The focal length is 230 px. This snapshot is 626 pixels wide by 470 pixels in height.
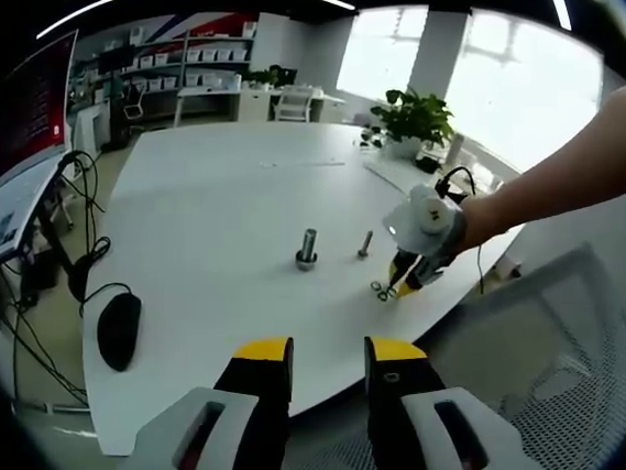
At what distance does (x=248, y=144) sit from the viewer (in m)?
0.80

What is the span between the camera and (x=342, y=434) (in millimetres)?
190

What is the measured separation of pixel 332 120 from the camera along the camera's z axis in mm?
3339

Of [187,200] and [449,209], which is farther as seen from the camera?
[187,200]

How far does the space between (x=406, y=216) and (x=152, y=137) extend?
108.0 cm

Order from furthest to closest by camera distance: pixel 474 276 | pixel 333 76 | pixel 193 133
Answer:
pixel 333 76
pixel 193 133
pixel 474 276

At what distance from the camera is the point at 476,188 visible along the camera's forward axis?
1.00m

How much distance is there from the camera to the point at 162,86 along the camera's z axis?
368.7 cm

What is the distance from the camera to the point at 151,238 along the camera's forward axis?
1.197 feet

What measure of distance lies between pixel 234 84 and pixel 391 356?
11.966ft

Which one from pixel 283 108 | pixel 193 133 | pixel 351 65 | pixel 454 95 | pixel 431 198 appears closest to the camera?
pixel 431 198

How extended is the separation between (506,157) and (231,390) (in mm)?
3061

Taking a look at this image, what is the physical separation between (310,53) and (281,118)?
3.05 meters

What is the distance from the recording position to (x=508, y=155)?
186.7cm

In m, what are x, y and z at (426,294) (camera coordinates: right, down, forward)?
(0.202, 0.107, 0.374)

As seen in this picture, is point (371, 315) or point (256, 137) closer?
point (371, 315)

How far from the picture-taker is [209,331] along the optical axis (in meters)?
0.26

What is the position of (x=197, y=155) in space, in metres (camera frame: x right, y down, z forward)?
(-0.382, -0.258, 0.669)

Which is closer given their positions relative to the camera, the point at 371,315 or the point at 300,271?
the point at 371,315

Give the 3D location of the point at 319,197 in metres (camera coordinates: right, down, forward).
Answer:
(0.016, -0.092, 0.572)

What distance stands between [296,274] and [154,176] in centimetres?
50.9

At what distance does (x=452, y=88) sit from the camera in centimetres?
214.1

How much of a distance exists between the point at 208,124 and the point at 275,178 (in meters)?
0.67
